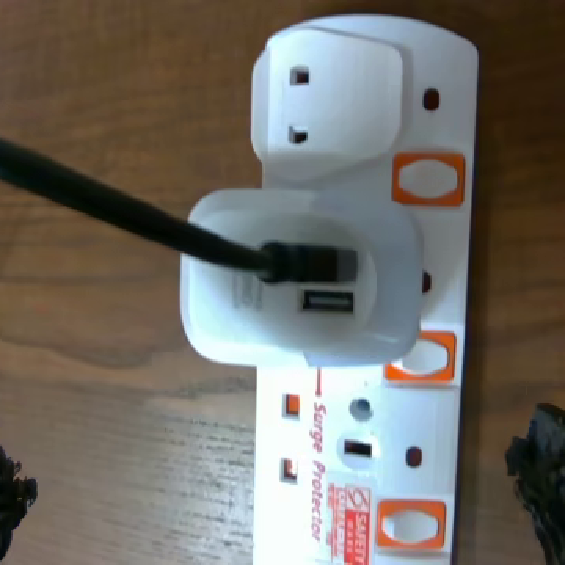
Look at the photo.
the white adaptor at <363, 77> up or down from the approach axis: Up.
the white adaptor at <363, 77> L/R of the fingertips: Right.
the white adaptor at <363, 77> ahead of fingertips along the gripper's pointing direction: 9.1 cm.
